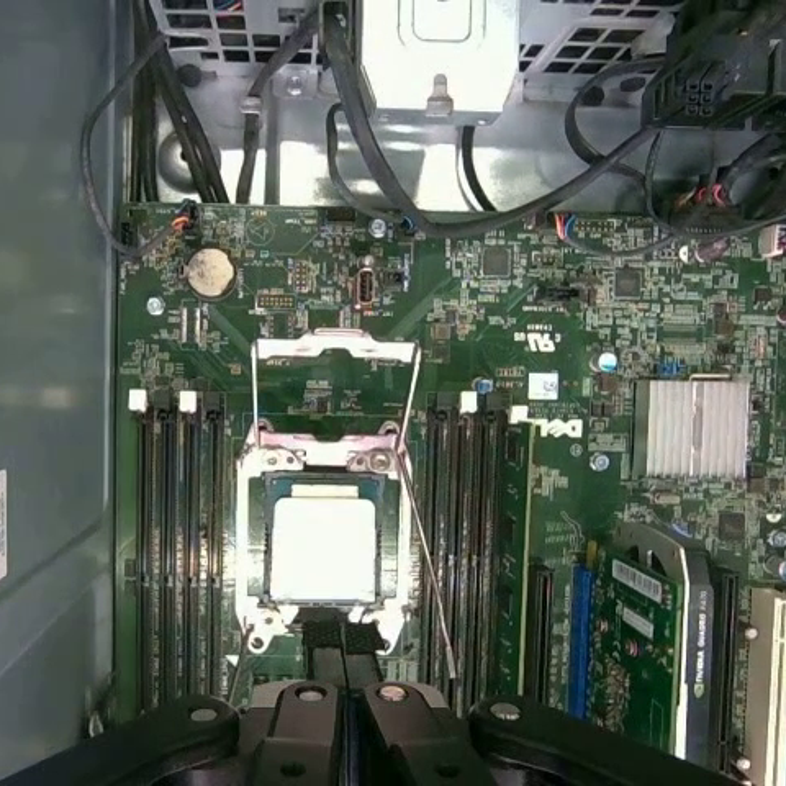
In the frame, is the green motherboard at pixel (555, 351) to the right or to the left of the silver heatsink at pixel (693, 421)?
left

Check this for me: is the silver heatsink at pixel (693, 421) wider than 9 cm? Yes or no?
no

